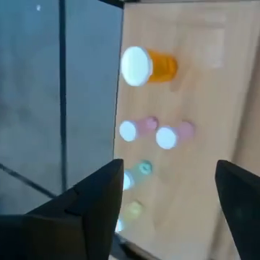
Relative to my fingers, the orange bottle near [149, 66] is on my left.
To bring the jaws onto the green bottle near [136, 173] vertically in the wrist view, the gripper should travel 126 mm down.
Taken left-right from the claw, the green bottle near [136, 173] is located 30 mm to the left.
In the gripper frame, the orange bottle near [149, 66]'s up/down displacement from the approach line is 35 mm up.
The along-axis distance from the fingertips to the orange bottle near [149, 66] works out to 176 mm.
